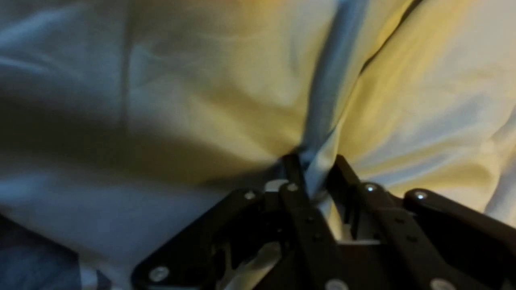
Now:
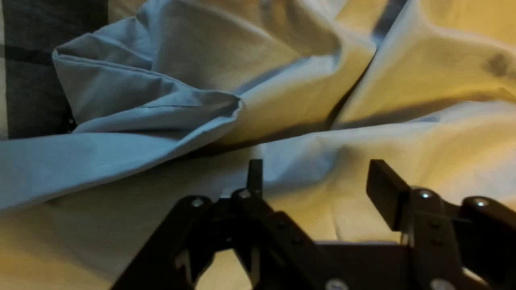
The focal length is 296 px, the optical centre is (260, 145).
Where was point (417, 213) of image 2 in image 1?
on the gripper
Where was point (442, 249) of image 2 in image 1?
on the gripper
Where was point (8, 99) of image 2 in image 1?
out of view
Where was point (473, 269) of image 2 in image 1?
on the gripper
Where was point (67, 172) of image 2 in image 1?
out of view
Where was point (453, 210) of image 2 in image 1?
on the gripper
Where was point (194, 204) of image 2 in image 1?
on the gripper
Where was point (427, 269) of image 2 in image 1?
on the gripper
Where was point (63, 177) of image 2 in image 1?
out of view
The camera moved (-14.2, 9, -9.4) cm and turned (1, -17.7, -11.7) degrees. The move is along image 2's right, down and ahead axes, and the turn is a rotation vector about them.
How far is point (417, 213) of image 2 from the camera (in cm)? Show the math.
Same point in image 1: it moves with the camera, so can't triangulate
Depth by eye ≈ 10.2 cm
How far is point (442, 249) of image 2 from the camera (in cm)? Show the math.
Same point in image 1: it moves with the camera, so can't triangulate
Depth by eye ≈ 8.4 cm
